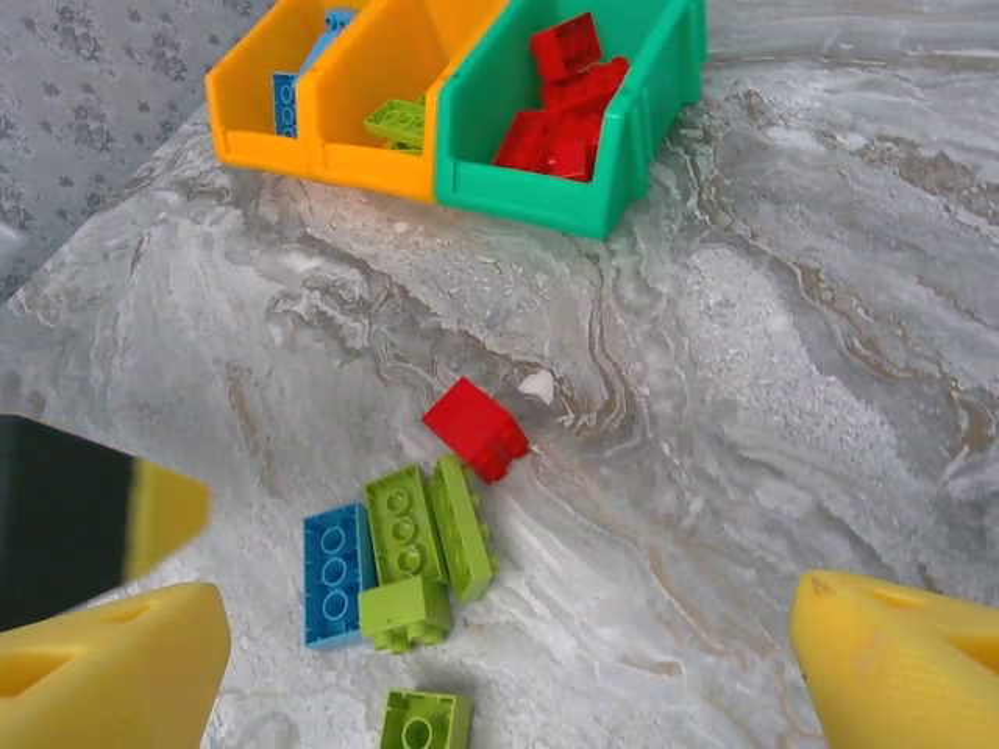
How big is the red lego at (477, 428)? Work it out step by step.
True span ~ 4.7 cm
Endpoints: (445, 396), (510, 461)
Span in the image = sqrt((510 - 445)**2 + (461 - 396)**2) = 92 px
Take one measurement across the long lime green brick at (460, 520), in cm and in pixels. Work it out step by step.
True span ~ 6.5 cm
Endpoints: (445, 458), (480, 596)
Span in the image = sqrt((480 - 445)**2 + (596 - 458)**2) = 142 px
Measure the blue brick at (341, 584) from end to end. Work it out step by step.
True span ~ 6.5 cm
Endpoints: (341, 507), (341, 646)
Span in the image = 646 - 507 = 139 px
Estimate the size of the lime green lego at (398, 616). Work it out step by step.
True span ~ 3.9 cm
Endpoints: (361, 626), (449, 603)
Span in the image = sqrt((449 - 361)**2 + (626 - 603)**2) = 91 px
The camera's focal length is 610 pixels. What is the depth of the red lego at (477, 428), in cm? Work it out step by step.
Depth = focal length * true span / span in the image = 610 * 4.7 / 92 = 31.2 cm
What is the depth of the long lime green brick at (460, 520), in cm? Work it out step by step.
Depth = focal length * true span / span in the image = 610 * 6.5 / 142 = 27.9 cm
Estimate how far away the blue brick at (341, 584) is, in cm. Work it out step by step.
Depth = focal length * true span / span in the image = 610 * 6.5 / 139 = 28.5 cm
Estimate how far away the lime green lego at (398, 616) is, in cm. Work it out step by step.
Depth = focal length * true span / span in the image = 610 * 3.9 / 91 = 26.1 cm
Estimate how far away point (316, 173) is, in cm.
45.3
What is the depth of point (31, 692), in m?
0.061
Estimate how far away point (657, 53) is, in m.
0.329
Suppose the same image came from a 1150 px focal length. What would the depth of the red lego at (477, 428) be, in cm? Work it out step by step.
Depth = focal length * true span / span in the image = 1150 * 4.7 / 92 = 58.8 cm
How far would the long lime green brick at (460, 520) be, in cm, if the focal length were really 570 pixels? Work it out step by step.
Depth = focal length * true span / span in the image = 570 * 6.5 / 142 = 26.1 cm
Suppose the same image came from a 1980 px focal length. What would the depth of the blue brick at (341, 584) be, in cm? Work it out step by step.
Depth = focal length * true span / span in the image = 1980 * 6.5 / 139 = 92.6 cm
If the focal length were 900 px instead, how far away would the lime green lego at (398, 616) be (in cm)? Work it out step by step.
Depth = focal length * true span / span in the image = 900 * 3.9 / 91 = 38.6 cm
